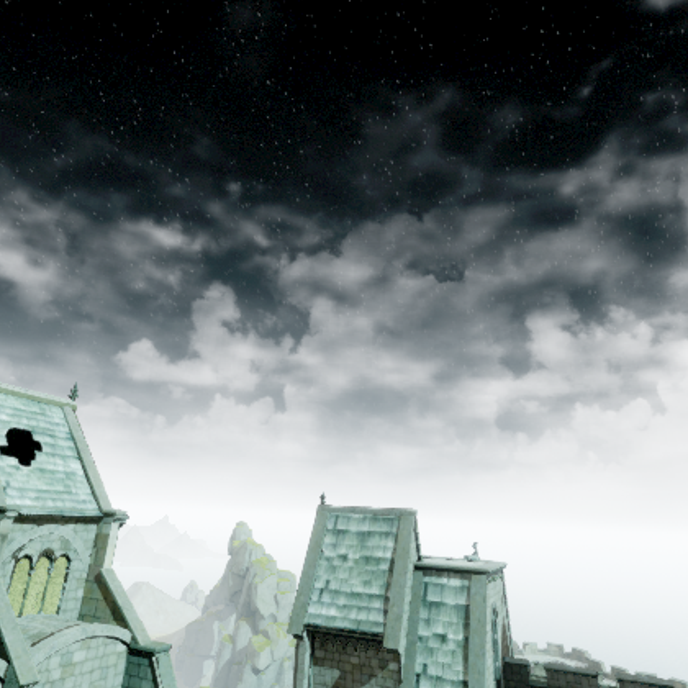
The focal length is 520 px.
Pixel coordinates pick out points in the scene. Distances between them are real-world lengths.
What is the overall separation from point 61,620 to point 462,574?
18.0 meters

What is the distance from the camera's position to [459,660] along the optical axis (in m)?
24.6

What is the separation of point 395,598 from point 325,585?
12.4 ft

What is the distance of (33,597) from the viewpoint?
27.3 meters

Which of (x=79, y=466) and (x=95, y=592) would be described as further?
(x=79, y=466)

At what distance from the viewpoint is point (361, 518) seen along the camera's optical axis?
29.0m

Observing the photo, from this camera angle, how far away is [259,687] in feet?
270

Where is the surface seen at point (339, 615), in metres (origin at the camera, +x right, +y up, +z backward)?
(-0.21, -12.54, -26.05)

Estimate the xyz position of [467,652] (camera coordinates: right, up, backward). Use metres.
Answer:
(5.44, -13.41, -24.66)

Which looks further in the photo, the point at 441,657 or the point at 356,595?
the point at 356,595

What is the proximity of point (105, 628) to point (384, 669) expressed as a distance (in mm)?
12097

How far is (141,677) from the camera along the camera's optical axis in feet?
76.6

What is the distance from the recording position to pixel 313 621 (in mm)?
26221

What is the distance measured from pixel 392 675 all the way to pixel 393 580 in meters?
3.67

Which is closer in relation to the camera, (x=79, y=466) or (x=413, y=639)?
(x=413, y=639)

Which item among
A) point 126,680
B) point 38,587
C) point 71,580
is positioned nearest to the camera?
point 126,680

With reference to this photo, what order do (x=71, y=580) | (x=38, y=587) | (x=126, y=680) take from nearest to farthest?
1. (x=126, y=680)
2. (x=71, y=580)
3. (x=38, y=587)

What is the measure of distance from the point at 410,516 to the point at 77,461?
697 inches

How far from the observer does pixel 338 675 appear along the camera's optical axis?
25574 mm

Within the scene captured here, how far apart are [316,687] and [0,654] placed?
1342cm

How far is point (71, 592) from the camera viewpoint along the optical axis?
25.4m

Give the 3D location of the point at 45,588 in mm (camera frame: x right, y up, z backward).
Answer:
(-13246, -10664, -24288)

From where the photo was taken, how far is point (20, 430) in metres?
29.5
